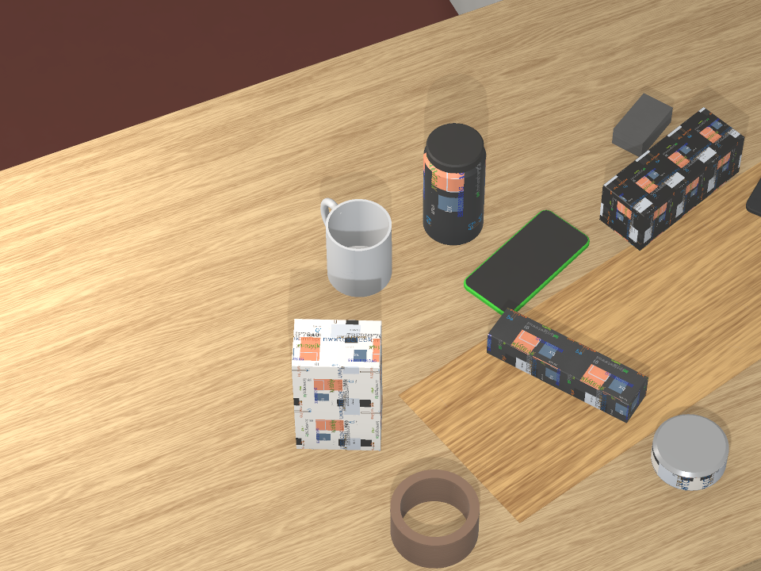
Q1. Between the spot at (x=85, y=43) and the block at pixel (x=642, y=125), which is at greater depth?
A1. spot at (x=85, y=43)

Q2. Is the spot at (x=425, y=155) nearer than 20 feet to the camera or not? Return a boolean.
A2. True

Q3. need distance the can at pixel (x=690, y=452) to the box at pixel (x=567, y=365)
(in feet) Number only.
A3. 0.6

Q4. Let me check the distance from the spot at (x=690, y=151) to the block at pixel (x=642, y=125). (in feet) Number only.
A4. 0.3

Q5. distance from the mug at pixel (x=357, y=246) to the spot at (x=544, y=330) (feet)? Number only.
A5. 0.9

Q6. Tell me how far into the scene the can at pixel (x=690, y=452) sits, measured from the camera. (in feet) Number only.
A6. 9.3

